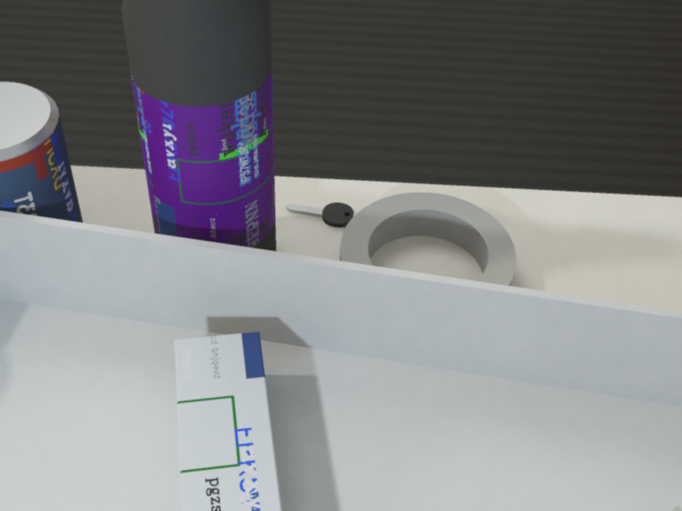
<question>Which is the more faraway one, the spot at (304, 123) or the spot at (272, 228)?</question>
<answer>the spot at (304, 123)</answer>
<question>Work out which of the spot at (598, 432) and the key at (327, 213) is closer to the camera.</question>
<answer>the spot at (598, 432)</answer>
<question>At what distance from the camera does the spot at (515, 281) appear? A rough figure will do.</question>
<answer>62 cm</answer>
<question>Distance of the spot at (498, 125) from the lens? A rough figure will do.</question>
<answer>215 cm</answer>
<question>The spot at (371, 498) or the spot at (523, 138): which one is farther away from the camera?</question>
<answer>the spot at (523, 138)</answer>
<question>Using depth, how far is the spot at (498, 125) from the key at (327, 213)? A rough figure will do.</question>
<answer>156 cm</answer>
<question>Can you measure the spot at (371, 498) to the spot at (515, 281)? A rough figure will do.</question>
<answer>19 cm</answer>
